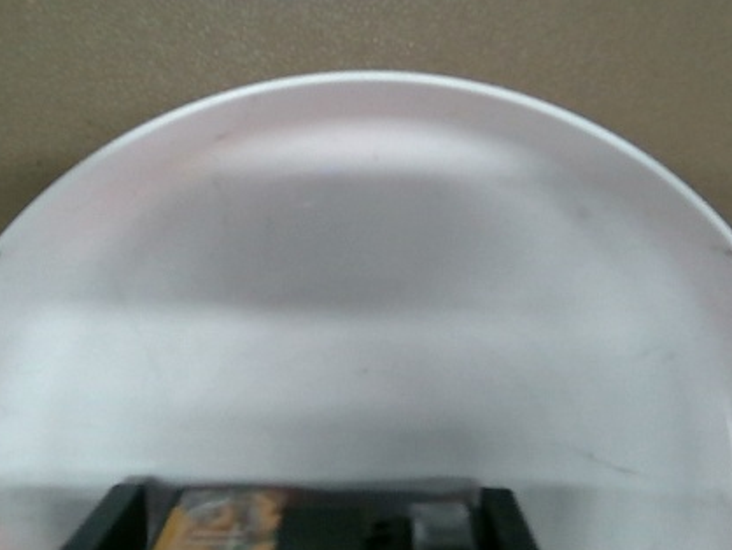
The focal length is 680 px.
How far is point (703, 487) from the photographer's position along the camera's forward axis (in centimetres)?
15.2

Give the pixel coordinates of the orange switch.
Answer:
(235, 547)

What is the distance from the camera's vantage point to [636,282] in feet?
0.467

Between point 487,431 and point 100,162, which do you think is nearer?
point 100,162

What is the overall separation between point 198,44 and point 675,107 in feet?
0.324

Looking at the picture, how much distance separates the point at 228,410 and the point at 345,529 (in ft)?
0.120

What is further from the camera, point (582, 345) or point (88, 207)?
point (582, 345)

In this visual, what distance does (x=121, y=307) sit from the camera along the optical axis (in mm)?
143

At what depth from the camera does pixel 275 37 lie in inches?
5.34

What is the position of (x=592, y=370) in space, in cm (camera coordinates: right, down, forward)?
(5.0, 2.1, 14.9)

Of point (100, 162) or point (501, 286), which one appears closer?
point (100, 162)

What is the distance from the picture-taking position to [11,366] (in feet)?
0.457

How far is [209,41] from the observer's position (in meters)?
0.136

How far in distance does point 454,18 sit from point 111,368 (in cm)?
10.3

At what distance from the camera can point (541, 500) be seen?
6.11 inches

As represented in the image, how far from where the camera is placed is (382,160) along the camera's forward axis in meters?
0.137

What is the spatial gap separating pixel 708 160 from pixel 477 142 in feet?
0.169

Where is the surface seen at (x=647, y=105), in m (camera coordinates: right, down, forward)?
(0.058, -0.035, 0.140)
